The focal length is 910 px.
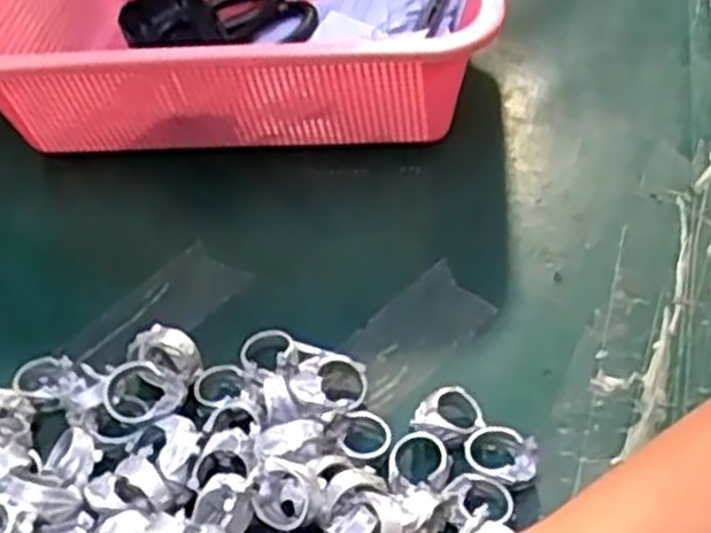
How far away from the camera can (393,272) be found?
1.444 ft

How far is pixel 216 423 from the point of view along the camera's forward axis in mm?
372

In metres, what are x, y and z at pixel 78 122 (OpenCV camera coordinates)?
(-0.149, -0.077, 0.504)

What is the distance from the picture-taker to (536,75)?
54.1 centimetres

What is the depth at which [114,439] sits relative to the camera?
37.6cm

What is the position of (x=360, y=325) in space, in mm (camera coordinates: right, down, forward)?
(2, 28, 421)

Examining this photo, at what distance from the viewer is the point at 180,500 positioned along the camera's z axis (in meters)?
0.351

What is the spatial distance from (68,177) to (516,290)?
269mm

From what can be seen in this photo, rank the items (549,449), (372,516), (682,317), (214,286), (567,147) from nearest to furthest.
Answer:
(372,516), (549,449), (682,317), (214,286), (567,147)

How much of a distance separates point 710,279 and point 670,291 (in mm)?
22

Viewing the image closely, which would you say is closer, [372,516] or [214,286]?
[372,516]

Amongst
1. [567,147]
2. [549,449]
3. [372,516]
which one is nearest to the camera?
[372,516]

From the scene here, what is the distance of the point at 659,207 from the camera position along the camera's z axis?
457 mm

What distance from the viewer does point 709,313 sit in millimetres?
403

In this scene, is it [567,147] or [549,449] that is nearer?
[549,449]

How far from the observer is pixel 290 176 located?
50.3 centimetres

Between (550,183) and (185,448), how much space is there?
0.234 m

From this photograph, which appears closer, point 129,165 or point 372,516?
point 372,516

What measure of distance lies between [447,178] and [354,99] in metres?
0.065

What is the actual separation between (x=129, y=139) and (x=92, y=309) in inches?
4.34

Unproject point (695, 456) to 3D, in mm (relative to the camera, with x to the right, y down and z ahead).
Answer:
(109, 61, 284)

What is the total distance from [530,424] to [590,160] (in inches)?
7.14

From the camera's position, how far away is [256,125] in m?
0.498
